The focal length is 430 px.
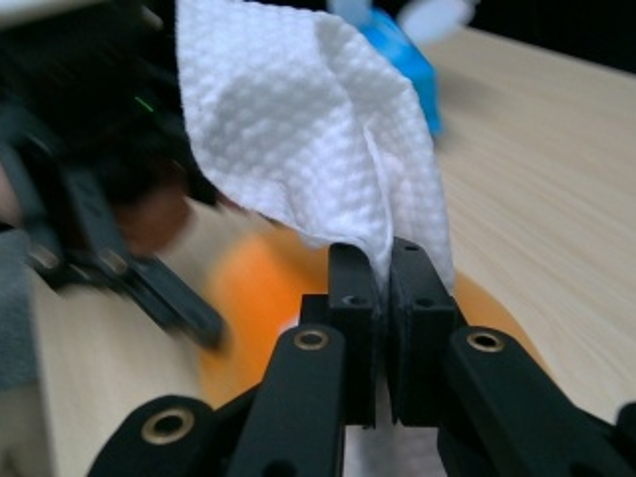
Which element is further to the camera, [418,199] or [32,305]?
[32,305]

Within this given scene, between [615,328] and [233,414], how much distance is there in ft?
0.804

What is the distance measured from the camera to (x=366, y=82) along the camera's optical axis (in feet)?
0.350

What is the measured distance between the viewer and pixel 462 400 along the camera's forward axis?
6.1cm

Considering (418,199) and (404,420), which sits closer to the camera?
(404,420)

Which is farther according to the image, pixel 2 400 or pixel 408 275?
pixel 2 400

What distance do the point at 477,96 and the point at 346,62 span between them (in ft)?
1.306

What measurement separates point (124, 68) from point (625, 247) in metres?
0.305

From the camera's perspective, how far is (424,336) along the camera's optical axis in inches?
2.83

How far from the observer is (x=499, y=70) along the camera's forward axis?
1.622 feet

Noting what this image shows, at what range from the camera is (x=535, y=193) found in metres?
0.323

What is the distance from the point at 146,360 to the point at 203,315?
0.448ft

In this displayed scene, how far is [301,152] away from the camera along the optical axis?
9.9cm

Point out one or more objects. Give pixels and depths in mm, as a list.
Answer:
- white wipe (307,140): 99 mm

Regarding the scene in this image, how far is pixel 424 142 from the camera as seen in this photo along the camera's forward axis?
111 mm

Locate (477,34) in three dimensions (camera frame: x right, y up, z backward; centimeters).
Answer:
(22.3, 28.3, -59.0)

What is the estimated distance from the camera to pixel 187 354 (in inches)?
9.74

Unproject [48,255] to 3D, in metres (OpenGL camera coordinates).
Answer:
(-0.091, -0.006, -0.149)
